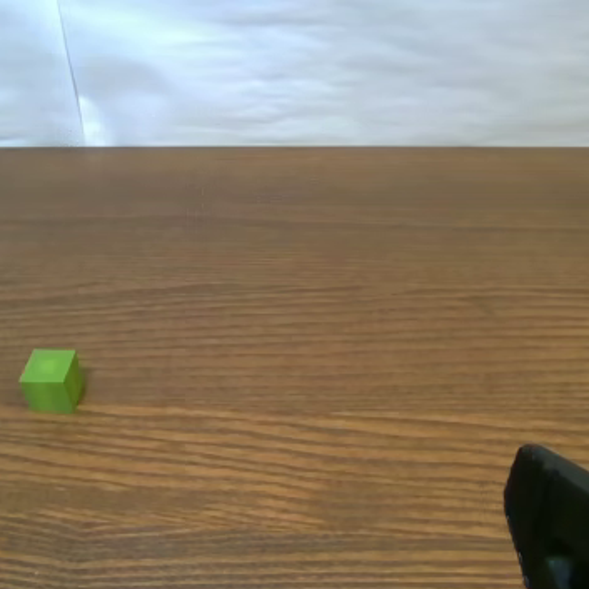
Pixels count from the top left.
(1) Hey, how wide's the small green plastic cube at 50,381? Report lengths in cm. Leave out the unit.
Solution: 3.5
